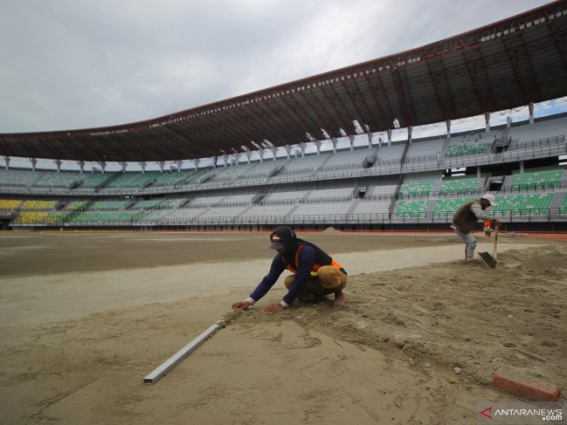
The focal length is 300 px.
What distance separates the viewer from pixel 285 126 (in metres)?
48.2

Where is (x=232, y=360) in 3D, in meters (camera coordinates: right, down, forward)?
(-0.46, 1.36, 2.75)

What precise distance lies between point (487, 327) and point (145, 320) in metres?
4.18

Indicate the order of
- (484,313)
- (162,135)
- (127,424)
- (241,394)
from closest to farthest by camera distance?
1. (127,424)
2. (241,394)
3. (484,313)
4. (162,135)

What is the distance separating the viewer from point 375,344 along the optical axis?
10.1 feet

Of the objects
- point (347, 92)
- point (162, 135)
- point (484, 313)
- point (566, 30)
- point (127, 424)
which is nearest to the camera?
point (127, 424)

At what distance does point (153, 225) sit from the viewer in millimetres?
56221

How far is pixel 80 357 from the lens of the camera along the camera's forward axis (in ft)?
9.45

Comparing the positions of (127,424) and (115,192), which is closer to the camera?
(127,424)

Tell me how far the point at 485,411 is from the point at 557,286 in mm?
4907

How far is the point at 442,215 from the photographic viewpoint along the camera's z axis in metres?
33.1

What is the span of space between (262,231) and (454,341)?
138 ft

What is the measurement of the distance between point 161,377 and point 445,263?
8.11 metres

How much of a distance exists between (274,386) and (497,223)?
8221 millimetres

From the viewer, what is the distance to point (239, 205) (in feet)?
174

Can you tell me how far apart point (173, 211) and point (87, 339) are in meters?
57.7

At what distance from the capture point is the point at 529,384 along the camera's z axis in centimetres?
210

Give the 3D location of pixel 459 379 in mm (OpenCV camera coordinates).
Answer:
(1404, 1332, 2374)

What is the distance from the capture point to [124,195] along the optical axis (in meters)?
66.6

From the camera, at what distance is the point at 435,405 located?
2.03 m

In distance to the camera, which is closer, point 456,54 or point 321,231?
point 456,54

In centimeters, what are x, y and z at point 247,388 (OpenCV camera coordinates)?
(-27, 132, 226)

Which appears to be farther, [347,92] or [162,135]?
[162,135]
